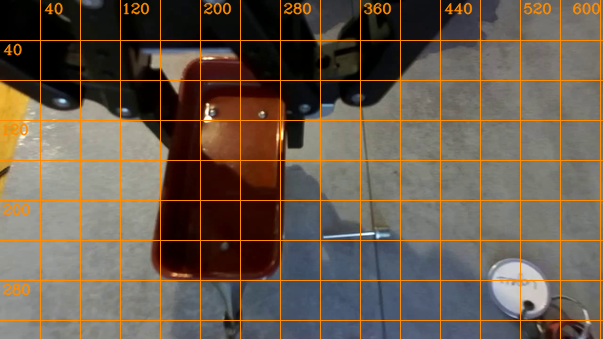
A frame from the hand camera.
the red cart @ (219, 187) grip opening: 5cm
